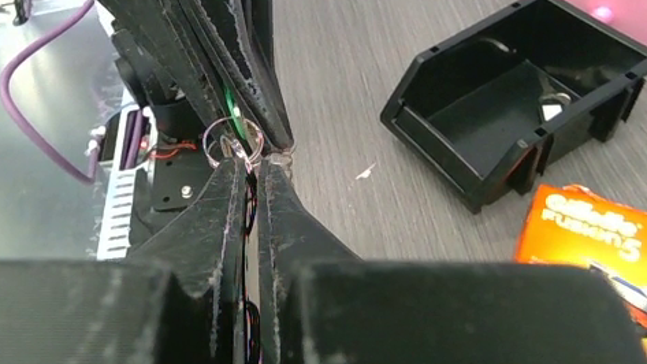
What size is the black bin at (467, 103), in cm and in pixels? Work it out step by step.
Real size: about 18.0 cm
Opposite edges: (424, 155), (615, 30)
Size in pixels = sqrt((615 - 424)^2 + (155 - 30)^2) = 228 px
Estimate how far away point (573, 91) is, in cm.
48.0
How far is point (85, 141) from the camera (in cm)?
55.9
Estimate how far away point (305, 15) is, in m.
0.631
